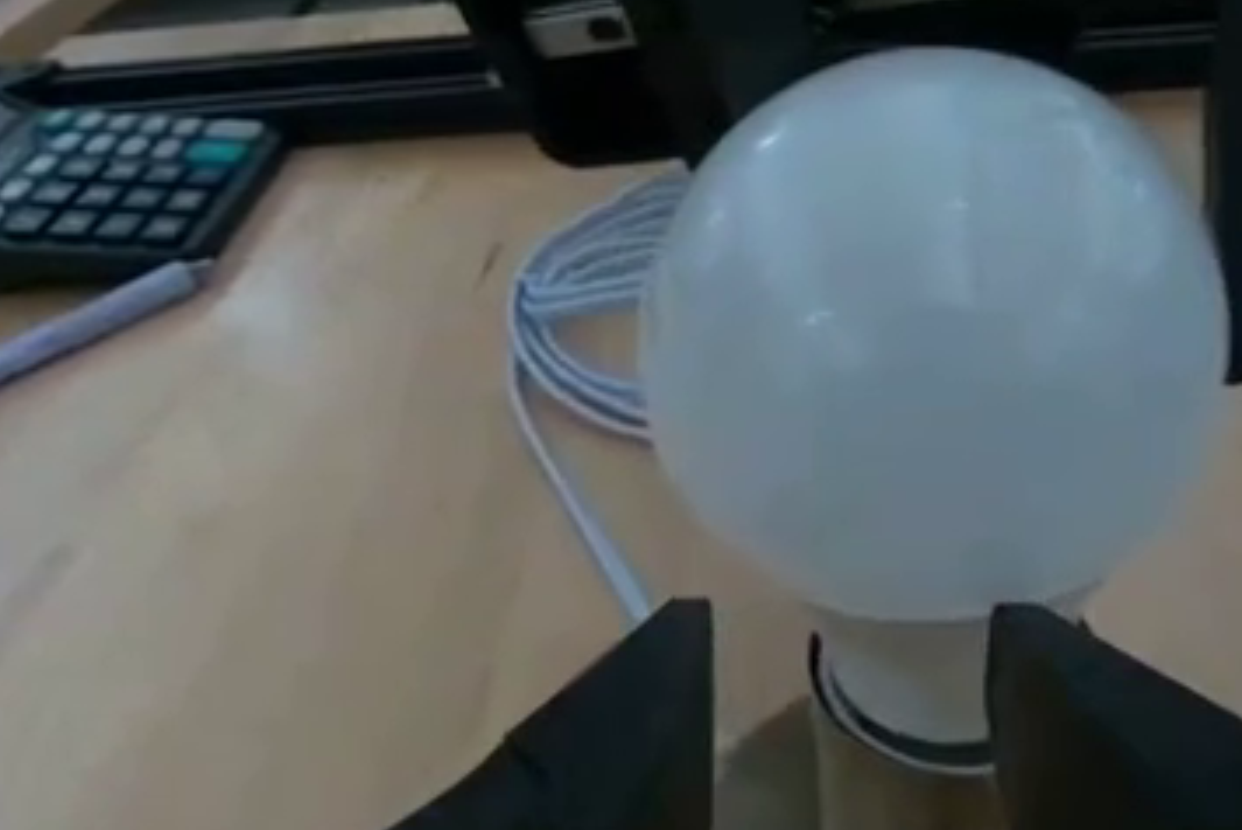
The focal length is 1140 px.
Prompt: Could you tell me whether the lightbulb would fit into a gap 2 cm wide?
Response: no

